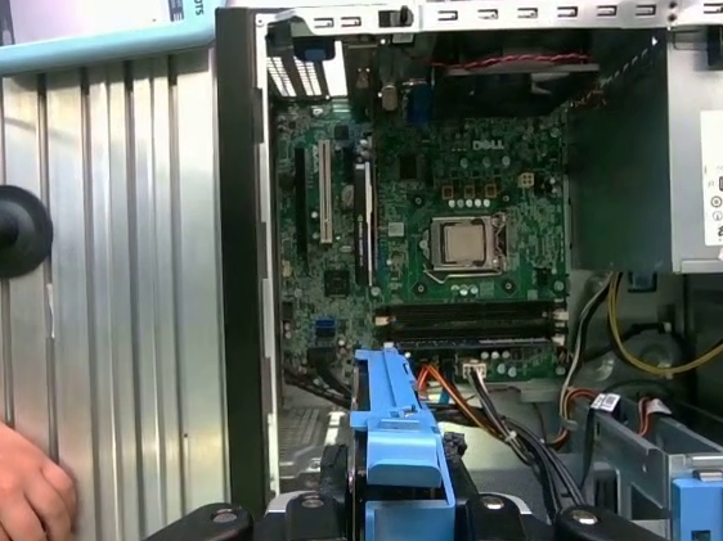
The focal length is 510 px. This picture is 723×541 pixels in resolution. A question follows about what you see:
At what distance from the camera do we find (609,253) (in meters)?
0.372

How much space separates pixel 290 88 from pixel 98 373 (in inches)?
11.99

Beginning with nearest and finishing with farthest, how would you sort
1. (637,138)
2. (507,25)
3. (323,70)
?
(507,25) < (637,138) < (323,70)

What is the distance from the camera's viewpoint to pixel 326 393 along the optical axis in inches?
15.02

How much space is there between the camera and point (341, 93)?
42.7 centimetres

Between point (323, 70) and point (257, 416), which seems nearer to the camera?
point (257, 416)

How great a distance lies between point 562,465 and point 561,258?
167mm

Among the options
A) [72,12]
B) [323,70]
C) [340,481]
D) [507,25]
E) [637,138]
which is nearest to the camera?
[340,481]

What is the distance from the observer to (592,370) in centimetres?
43.6

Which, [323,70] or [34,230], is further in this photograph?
[34,230]

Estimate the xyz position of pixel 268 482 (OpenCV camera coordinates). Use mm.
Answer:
(-52, 119, 284)

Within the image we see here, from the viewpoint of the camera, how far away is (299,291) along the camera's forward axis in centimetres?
43.2

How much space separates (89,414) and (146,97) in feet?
0.949

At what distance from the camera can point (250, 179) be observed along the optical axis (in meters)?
0.280

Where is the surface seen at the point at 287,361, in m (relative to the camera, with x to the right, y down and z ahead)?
(-0.061, 0.075, 0.422)

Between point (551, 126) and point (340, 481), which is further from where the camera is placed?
point (551, 126)

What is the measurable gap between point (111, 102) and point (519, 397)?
44.6cm

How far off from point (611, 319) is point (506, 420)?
4.69 inches

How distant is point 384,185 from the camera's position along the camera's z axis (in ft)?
1.419

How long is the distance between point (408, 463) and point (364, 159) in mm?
281

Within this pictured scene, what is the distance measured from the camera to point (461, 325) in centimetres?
42.8

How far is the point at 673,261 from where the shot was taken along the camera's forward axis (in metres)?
0.291

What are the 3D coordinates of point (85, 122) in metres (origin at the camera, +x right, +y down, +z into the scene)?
(-0.250, -0.134, 0.456)
